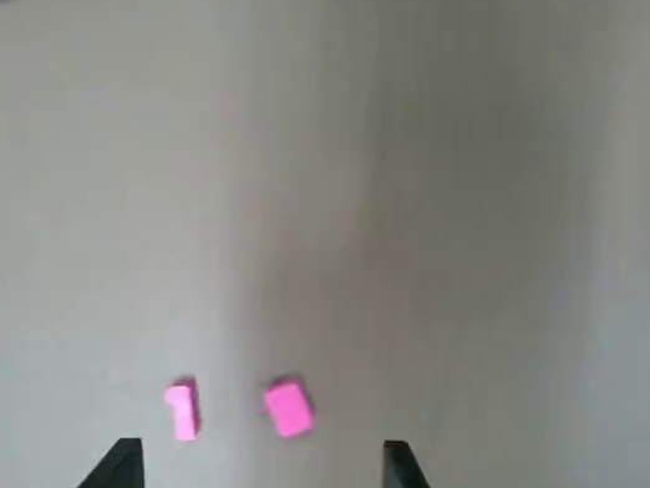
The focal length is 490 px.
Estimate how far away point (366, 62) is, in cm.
30.4
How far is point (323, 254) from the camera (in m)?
0.318
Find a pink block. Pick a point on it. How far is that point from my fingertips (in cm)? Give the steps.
Where the fingertips would meet: pixel (265, 453), depth: about 15.6 cm
Pink block: pixel (284, 398), depth: about 31.7 cm
Ahead = object depth - fingertip depth = 31.7 - 15.6 = 16.1 cm
Right of the fingertips: about 0.4 cm
Down from the fingertips: about 1.6 cm
Distance = sqrt(ahead^2 + right^2 + down^2) = sqrt(16.1^2 + 0.4^2 + 1.6^2) = 16.2 cm
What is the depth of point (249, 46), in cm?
30.4
